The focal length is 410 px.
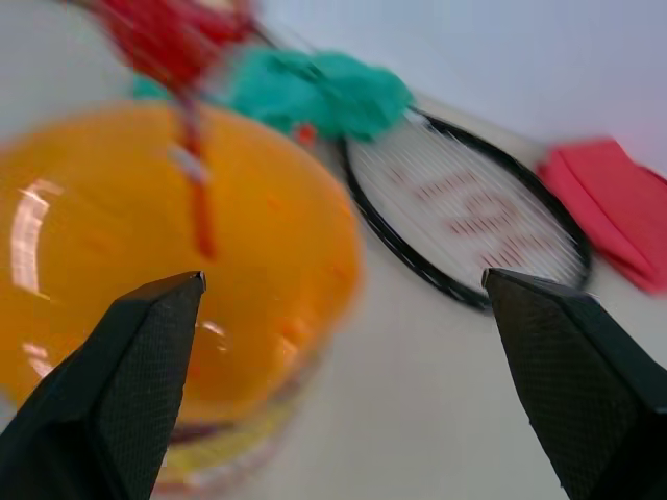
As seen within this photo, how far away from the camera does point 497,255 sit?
43.5 cm

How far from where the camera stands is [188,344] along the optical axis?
0.09 m

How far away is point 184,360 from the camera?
3.55 inches

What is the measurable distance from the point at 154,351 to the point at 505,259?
0.42 meters

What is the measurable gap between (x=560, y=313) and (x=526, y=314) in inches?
0.48

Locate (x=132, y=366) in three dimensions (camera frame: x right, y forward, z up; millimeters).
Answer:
(-31, 65, -19)

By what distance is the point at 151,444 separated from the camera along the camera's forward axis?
0.233 ft

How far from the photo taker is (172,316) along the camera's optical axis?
0.08m

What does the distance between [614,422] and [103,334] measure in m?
0.08

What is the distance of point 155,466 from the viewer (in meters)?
0.07

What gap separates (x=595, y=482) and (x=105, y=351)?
0.08 meters

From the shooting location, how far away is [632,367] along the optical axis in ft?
0.20

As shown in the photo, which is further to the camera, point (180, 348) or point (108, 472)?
point (180, 348)

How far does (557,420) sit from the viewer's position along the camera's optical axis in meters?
0.07

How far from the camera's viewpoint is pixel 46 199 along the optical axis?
153 mm

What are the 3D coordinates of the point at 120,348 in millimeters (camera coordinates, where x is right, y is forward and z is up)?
(-32, 64, -16)

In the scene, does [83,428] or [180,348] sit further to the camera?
[180,348]

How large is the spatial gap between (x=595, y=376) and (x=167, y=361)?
2.94 inches

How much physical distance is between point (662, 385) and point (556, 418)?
0.067ft

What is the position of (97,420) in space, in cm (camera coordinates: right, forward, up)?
(-3.2, 5.6, -2.4)
